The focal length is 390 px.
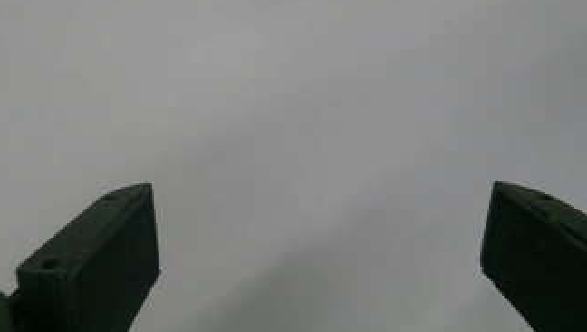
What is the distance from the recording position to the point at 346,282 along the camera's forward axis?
143 mm

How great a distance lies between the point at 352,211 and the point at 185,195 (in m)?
0.070

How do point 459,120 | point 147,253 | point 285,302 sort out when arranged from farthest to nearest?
point 459,120 → point 285,302 → point 147,253

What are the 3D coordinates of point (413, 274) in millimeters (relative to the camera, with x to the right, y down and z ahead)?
(44, 40, 145)

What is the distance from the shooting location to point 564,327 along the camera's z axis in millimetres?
74

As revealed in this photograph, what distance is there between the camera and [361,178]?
16.8cm

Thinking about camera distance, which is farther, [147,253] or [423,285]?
[423,285]

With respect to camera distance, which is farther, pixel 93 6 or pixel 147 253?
pixel 93 6

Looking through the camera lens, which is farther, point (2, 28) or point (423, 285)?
point (2, 28)

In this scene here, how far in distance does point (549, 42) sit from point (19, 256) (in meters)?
0.273

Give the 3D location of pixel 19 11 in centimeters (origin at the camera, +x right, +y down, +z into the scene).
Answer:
(-16.9, -9.5, 23.6)

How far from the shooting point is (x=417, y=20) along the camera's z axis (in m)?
0.226

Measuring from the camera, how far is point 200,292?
0.463ft

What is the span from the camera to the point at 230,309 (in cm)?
13.8

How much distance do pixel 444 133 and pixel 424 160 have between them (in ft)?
0.061

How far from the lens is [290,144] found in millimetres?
179

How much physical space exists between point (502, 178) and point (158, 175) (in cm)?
14.7

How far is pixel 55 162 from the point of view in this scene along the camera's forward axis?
174mm

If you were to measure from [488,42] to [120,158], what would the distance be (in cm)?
19.7

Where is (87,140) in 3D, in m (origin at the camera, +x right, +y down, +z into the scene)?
(-0.097, -0.012, 0.181)

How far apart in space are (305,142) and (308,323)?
79 mm

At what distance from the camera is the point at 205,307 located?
0.138 metres

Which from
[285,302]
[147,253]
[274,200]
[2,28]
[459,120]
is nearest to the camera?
[147,253]
